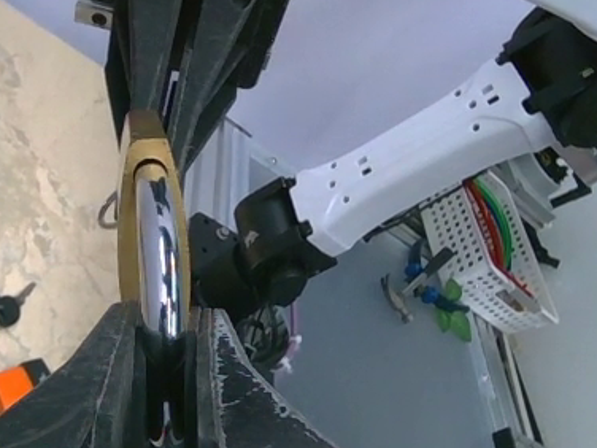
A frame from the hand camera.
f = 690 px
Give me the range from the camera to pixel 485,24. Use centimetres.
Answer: 79.3 centimetres
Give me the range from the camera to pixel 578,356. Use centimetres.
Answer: 280.1 centimetres
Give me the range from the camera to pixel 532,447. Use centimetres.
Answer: 93.4 centimetres
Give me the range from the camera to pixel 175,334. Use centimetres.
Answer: 12.0 centimetres
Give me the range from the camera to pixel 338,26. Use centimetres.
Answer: 78.7 centimetres
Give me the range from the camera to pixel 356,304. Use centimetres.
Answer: 85.7 centimetres
